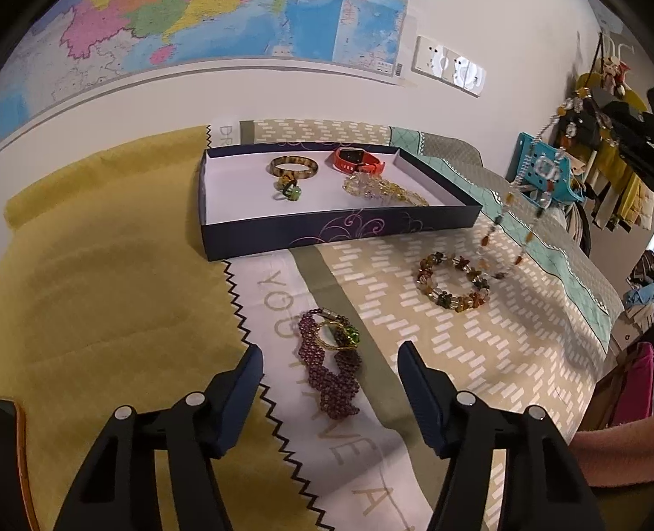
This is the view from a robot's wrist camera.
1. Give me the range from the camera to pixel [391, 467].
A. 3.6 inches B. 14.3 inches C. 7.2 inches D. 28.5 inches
A
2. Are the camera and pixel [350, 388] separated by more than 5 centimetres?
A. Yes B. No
A
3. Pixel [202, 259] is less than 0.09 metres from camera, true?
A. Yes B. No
B
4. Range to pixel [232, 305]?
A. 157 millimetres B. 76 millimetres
A
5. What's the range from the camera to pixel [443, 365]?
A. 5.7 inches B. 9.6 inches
A
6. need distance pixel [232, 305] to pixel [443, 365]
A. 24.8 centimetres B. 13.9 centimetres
B
